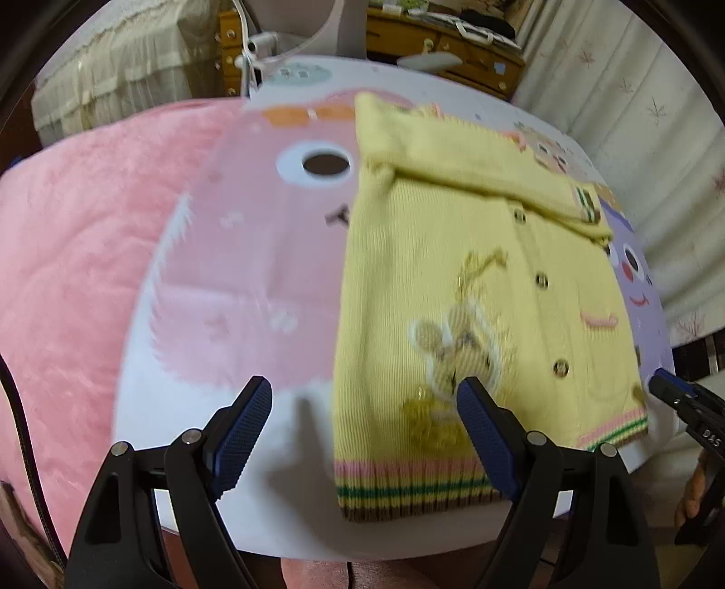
**What depth does the camera see the cartoon-print mat seen at x=254, y=253 at?**
approximately 17.8 cm

**Work out how far the yellow knit cardigan seen at x=490, y=290 is from the camera's viewpoint.**
approximately 18.6 cm

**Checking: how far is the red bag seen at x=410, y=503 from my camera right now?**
not in view

**does the camera sit more than 7 cm from the spot at x=518, y=345
(yes/no)**
yes

